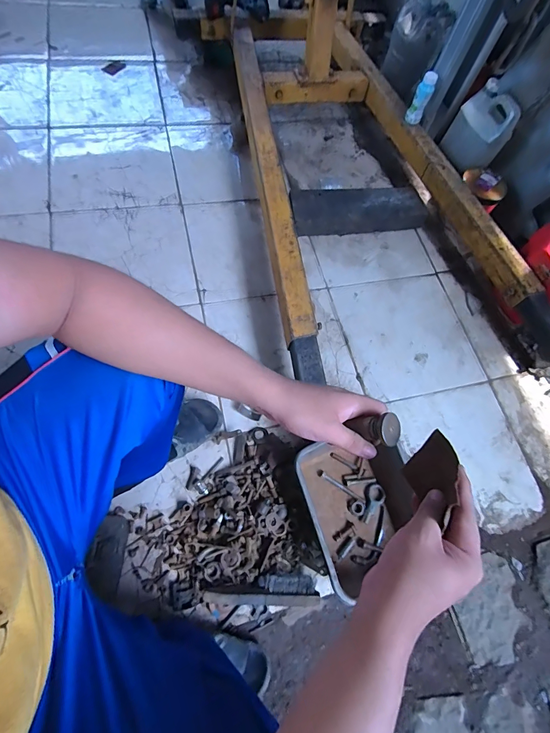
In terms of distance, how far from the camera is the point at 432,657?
2.528 feet

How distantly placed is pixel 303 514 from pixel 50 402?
61.4 cm

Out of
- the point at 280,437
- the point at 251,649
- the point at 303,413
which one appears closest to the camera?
the point at 303,413

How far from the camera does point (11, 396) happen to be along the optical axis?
0.40 meters

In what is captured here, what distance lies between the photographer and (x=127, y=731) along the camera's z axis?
323 millimetres

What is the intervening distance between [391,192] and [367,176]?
174mm

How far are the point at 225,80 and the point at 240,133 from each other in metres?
0.30

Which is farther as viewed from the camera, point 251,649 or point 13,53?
point 13,53

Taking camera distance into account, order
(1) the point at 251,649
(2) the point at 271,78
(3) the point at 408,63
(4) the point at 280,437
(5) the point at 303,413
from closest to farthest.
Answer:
1. (5) the point at 303,413
2. (1) the point at 251,649
3. (4) the point at 280,437
4. (2) the point at 271,78
5. (3) the point at 408,63

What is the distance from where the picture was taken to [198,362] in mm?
367

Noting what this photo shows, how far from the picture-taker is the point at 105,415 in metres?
0.42

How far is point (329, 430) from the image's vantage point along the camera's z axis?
376 millimetres

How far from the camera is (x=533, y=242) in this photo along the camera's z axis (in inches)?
38.70

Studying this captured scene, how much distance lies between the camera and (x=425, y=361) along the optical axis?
1046mm

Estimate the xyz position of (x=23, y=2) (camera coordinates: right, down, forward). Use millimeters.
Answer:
(-956, -1386, 1335)

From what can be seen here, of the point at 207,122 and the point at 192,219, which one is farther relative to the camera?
the point at 207,122

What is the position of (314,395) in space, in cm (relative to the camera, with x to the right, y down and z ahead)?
(4.3, 3.2, 38.2)

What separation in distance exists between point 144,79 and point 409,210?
110.7cm

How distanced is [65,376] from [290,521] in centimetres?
61.1

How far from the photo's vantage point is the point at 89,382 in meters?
0.40

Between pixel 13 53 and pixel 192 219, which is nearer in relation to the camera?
pixel 192 219

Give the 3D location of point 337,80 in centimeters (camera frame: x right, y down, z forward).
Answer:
(22.1, -101.9, 124.9)

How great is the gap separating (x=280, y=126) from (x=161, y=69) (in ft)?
1.76
